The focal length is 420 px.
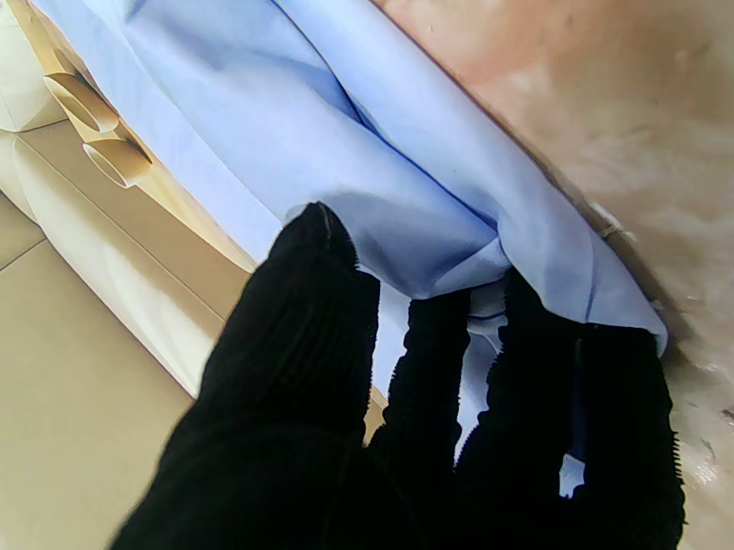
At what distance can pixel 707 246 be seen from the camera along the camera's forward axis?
85mm

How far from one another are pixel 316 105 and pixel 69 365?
48.9 cm

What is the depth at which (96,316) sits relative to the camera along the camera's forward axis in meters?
0.504

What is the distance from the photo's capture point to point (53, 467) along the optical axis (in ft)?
1.337

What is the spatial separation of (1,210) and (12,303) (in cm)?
17.1

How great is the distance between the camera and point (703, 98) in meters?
0.072

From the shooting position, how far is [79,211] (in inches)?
22.39

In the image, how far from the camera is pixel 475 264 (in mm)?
121

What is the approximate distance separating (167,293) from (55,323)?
0.130 metres

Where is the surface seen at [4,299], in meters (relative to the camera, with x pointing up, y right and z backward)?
(-0.030, -0.442, -0.507)

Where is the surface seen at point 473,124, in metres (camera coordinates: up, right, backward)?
(0.039, 0.028, -0.109)

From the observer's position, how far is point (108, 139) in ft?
2.252

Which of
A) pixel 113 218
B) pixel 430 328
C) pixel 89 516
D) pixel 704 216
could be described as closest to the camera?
pixel 704 216

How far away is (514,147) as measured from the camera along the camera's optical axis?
10.7cm

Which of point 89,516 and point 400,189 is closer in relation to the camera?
point 400,189

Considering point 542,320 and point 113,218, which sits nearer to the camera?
point 542,320

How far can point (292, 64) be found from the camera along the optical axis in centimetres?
13.3

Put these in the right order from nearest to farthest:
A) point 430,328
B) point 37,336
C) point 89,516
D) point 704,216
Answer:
point 704,216, point 430,328, point 89,516, point 37,336

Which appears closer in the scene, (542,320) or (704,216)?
(704,216)

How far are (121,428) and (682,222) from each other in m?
0.504

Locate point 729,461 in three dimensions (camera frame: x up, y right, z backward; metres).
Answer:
(-0.053, 0.102, -0.114)

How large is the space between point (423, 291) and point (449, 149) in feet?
0.141
